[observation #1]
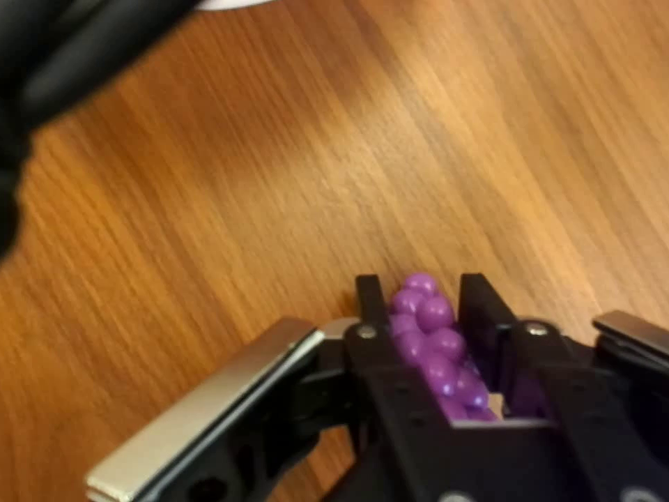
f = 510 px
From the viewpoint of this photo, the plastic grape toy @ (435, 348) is 155 mm away.
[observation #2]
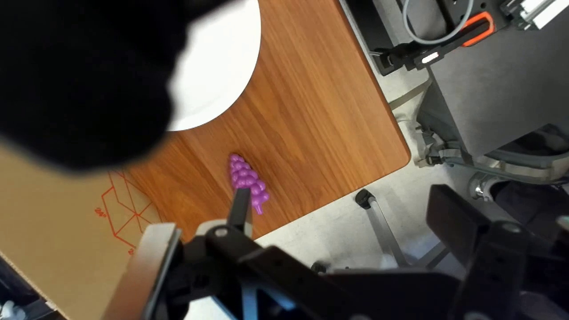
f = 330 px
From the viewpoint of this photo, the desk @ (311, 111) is 411 mm away.
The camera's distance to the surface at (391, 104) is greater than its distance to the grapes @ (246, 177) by 756 mm.
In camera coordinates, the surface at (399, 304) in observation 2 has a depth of 81 mm.
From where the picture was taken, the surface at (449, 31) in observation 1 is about 201 mm away.
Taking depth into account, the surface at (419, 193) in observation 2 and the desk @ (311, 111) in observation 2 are 1024 mm apart.
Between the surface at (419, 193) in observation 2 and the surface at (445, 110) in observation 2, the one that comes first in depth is the surface at (445, 110) in observation 2.
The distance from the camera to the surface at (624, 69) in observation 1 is 205 mm.
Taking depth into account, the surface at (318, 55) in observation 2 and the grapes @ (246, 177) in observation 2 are 174 mm apart.
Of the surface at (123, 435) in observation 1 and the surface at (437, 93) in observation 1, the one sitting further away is the surface at (437, 93) in observation 1.
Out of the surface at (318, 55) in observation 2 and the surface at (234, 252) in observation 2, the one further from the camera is the surface at (318, 55) in observation 2.
